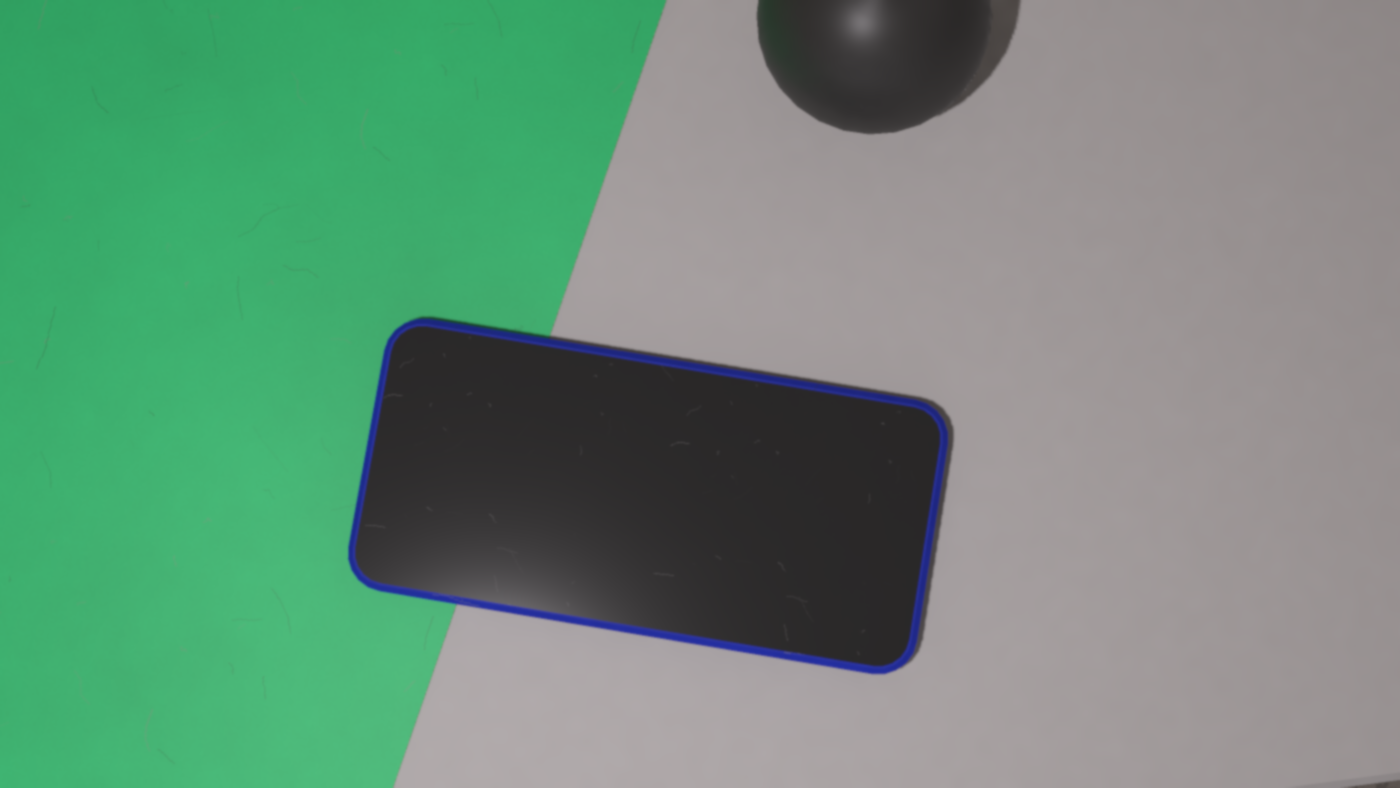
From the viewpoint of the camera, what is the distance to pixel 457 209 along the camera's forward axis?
57.7cm

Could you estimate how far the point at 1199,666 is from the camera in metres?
0.566

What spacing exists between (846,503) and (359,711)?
0.130 meters

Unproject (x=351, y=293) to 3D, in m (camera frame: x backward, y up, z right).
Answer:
(-0.575, 0.025, -0.087)

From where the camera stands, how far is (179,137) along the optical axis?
1.900 feet

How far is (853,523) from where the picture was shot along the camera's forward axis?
560 millimetres

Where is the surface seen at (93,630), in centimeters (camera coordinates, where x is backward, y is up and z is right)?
(-56.7, -5.9, -15.0)

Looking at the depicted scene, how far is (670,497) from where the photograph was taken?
1.841ft

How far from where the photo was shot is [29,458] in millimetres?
571

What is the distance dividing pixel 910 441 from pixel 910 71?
9.2 cm

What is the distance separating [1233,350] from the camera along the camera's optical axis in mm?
574

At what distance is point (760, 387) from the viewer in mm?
564

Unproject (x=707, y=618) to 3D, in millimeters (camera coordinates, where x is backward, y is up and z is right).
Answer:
(-558, -55, 2)

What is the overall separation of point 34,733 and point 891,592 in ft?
0.701

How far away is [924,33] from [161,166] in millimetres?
196

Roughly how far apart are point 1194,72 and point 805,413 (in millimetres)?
133

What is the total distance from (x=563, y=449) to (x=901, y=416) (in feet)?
0.274

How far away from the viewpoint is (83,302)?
0.575 meters
